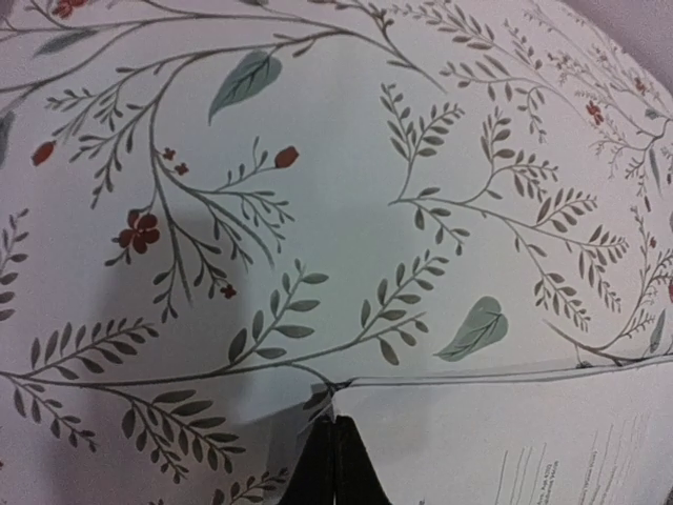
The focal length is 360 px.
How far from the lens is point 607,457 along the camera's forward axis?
128 millimetres

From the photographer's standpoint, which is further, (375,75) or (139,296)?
(375,75)

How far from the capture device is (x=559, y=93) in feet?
0.481

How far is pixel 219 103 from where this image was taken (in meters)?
0.107

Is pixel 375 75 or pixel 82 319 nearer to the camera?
pixel 82 319

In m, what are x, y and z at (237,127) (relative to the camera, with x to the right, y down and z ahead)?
(-0.031, -0.038, 0.107)

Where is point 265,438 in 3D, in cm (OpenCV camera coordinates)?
(-2.1, 5.9, 9.8)

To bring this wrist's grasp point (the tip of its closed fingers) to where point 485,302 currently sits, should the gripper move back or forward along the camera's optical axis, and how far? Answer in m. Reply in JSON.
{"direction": "forward", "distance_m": 0.028}

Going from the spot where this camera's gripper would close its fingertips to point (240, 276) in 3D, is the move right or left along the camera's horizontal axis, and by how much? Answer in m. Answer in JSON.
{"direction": "left", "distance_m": 0.028}

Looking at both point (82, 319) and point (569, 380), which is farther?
point (569, 380)

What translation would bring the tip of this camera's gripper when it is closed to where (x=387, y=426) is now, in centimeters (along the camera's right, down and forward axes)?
(1.7, 0.6, 1.4)

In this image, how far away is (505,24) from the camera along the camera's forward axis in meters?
0.144

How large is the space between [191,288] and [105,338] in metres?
0.032

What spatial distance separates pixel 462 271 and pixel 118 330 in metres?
0.114

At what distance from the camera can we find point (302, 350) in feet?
0.342

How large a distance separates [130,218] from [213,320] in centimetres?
4.0

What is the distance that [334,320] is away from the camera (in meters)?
0.108

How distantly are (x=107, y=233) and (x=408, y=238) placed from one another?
0.096 metres

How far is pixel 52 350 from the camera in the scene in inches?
3.37

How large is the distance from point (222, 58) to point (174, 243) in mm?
66

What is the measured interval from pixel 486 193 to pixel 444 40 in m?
0.069

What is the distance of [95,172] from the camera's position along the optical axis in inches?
3.75

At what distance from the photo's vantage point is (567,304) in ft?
0.431

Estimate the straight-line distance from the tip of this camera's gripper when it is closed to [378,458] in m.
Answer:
0.026

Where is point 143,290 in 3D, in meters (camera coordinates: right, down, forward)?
(-0.056, 0.013, 0.095)
